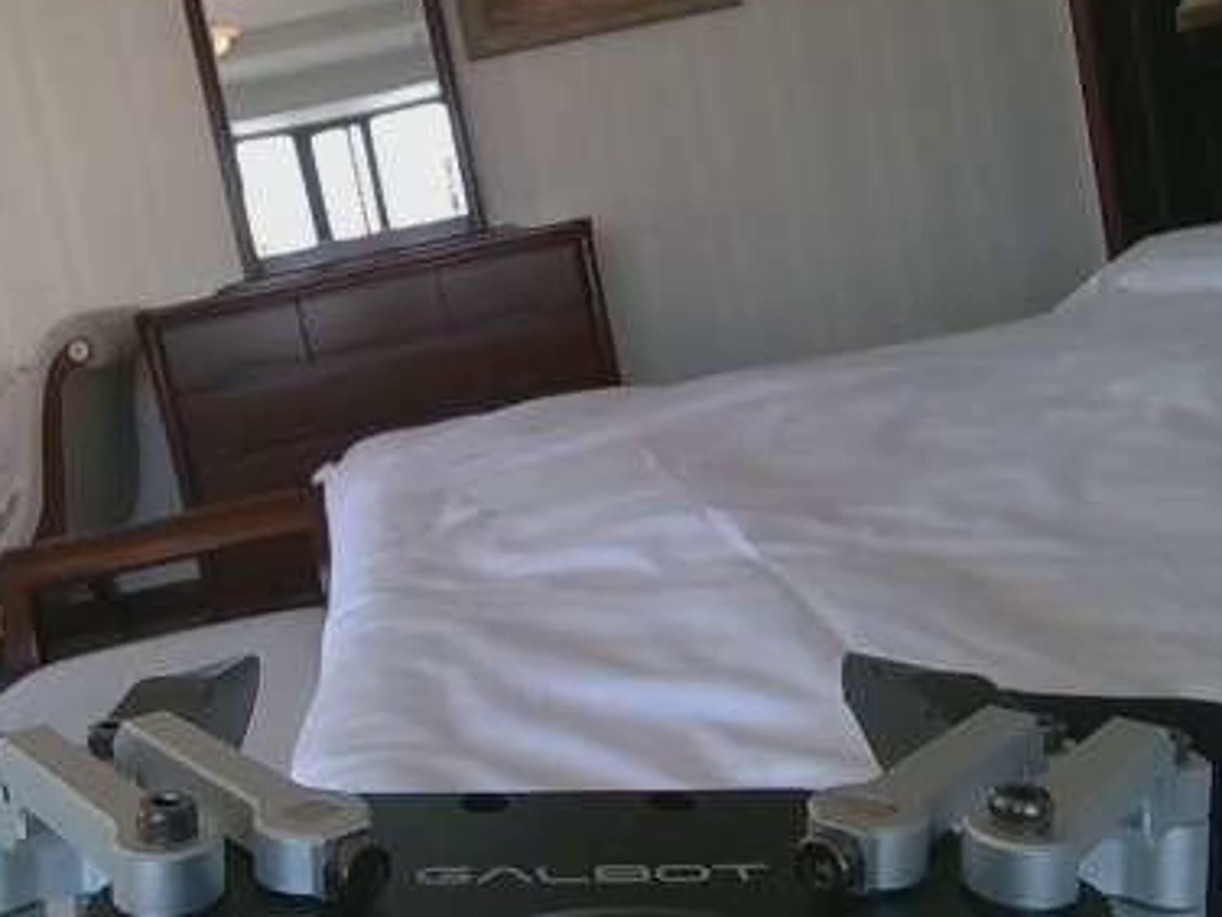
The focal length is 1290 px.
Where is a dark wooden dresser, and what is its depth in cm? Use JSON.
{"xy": [294, 369], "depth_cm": 319.9}
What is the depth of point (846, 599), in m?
0.689
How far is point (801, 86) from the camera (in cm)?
371.3
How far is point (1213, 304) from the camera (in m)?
1.477
